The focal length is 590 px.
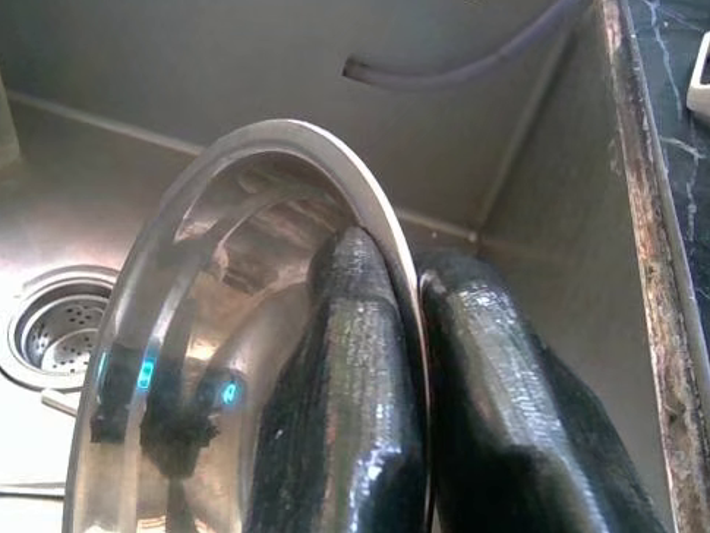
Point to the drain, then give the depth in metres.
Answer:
[53, 331], 0.402 metres

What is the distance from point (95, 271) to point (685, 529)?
0.427 metres

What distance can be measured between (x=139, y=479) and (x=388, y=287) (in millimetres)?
137

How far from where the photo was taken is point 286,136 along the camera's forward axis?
0.135 metres

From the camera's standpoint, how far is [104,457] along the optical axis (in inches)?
6.97

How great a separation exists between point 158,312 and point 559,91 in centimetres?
27.4

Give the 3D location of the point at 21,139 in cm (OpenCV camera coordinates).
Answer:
(-31.0, -11.8, 52.1)

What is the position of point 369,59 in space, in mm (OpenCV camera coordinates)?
(11, -154, 430)

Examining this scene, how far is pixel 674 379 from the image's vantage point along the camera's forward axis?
0.444ft

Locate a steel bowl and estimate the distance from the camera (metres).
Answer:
(192, 397), 0.180 metres

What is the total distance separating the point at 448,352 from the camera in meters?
0.068

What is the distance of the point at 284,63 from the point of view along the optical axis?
0.453 metres

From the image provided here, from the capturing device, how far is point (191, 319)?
0.183 metres

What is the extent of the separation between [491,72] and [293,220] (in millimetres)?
302

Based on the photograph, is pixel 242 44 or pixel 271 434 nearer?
pixel 271 434

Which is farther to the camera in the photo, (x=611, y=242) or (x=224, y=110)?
(x=224, y=110)

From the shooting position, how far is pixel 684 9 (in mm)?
301

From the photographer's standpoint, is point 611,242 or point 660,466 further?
point 611,242

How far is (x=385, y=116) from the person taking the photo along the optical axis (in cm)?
45.9
